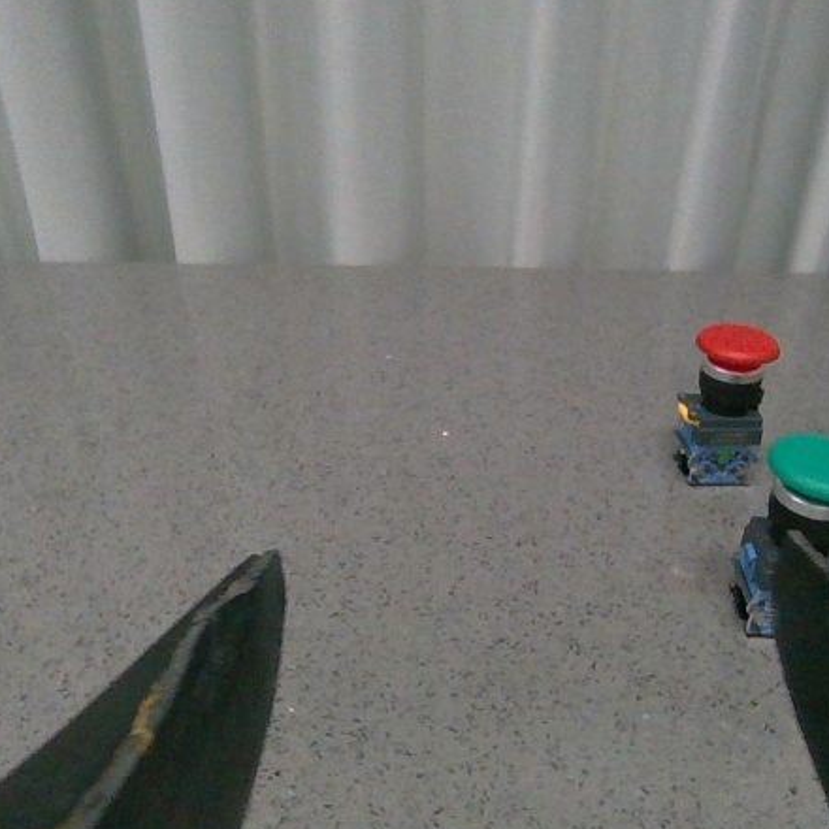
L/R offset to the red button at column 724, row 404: 4.9 inches to the right
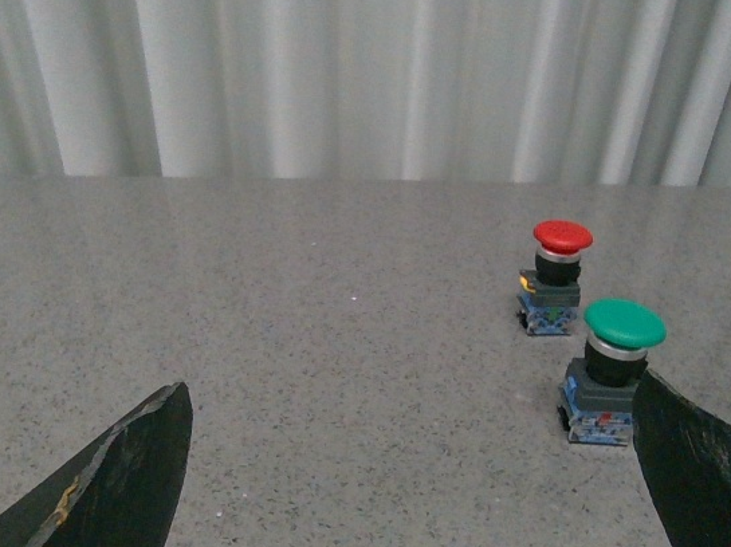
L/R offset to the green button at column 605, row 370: 4.6 inches to the right
